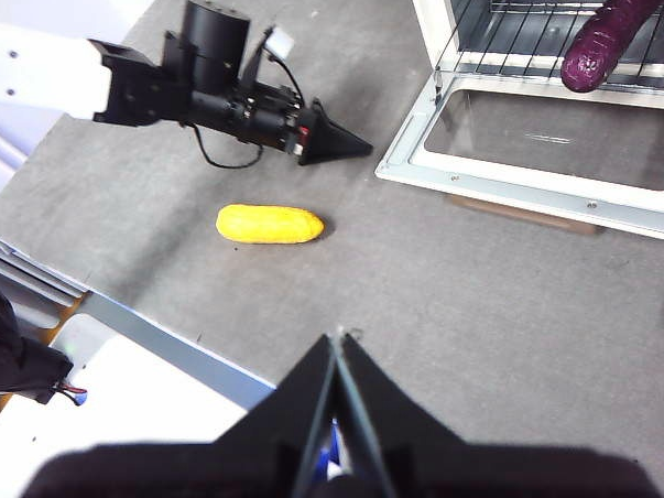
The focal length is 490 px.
(1) Which is nearest the camera out of the corn cob at pixel [269, 223] and the eggplant at pixel [607, 39]?
1: the eggplant
2: the corn cob
Solution: 1
(2) What's the distance to the spot at pixel [402, 219] from the camera position?
1: 0.25 m
2: 1.11 m
3: 0.52 m
4: 0.12 m
Solution: 3
(3) Find the distance between the spot at pixel [548, 99] and the camera.
1: 0.53 m
2: 0.90 m
Solution: 1
(4) What distance is the spot at pixel [24, 401] from the camera at?
1: 0.21 m
2: 0.99 m
3: 0.35 m
4: 0.59 m
Solution: 4
(5) Check the photo: how much farther is the spot at pixel [248, 95] than the spot at pixel [597, 57]?
1: 0.05 m
2: 0.09 m
3: 0.03 m
4: 0.02 m
Solution: 2
(6) Give me the range from the camera to the spot at pixel [457, 262].
1: 0.48 m
2: 0.28 m
Solution: 1
